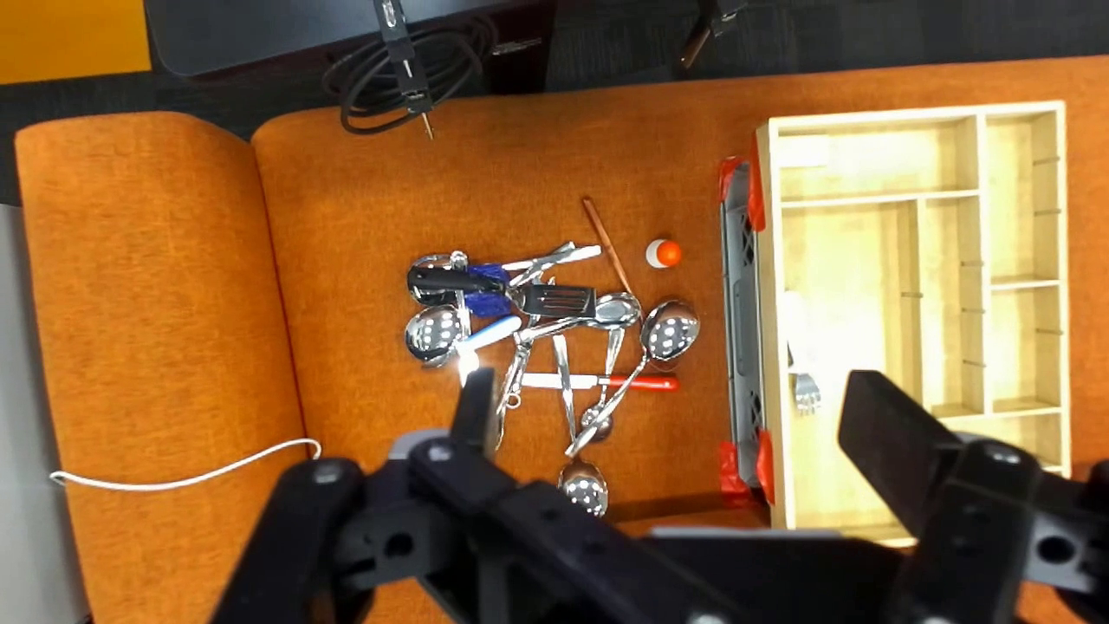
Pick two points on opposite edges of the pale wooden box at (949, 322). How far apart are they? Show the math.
Real size ≈ 31.3 cm
Edge pixels: (761, 326), (1068, 320)
Apparent size = √((1068 − 761)² + (326 − 320)²) = 307 px
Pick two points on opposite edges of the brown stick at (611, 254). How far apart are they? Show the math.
Real size ≈ 12.7 cm
Edge pixels: (584, 196), (629, 292)
Apparent size = √((629 − 584)² + (292 − 196)²) = 106 px
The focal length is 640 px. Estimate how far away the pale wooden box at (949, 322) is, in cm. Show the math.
Distance from the camera = focal length × real size / apparent size = 640 × 31.3 / 307 = 65.3 cm
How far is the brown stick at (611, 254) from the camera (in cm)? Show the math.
Distance from the camera = focal length × real size / apparent size = 640 × 12.7 / 106 = 76.7 cm
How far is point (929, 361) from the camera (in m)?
0.676
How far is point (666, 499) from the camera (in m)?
0.819
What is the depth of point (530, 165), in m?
0.765
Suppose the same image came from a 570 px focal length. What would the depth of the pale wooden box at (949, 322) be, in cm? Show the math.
Distance from the camera = focal length × real size / apparent size = 570 × 31.3 / 307 = 58.1 cm
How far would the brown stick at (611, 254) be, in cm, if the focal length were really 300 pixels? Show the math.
Distance from the camera = focal length × real size / apparent size = 300 × 12.7 / 106 = 35.9 cm
